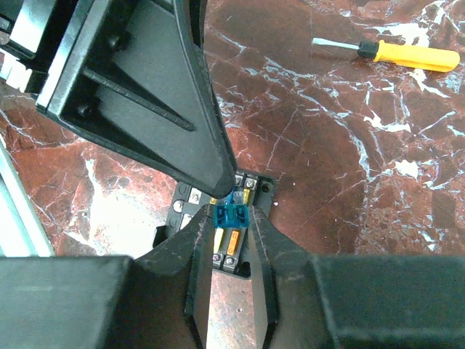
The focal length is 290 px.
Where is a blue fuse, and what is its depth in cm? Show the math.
Pixel: (231, 211)
Opposite edges: (214, 209), (248, 209)
Size in the image = 248 − 214 = 34 px
Physical size ≈ 1.7 cm
Distance = focal length × physical size ÷ size in the image = 290 × 1.7 ÷ 34 = 14.5 cm
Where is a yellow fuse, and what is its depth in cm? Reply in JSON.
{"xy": [235, 236], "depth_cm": 23.1}
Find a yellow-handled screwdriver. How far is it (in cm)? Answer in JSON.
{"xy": [437, 59], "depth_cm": 25.5}
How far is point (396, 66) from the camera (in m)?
0.273
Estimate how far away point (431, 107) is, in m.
0.263
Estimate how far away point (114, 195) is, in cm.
27.9
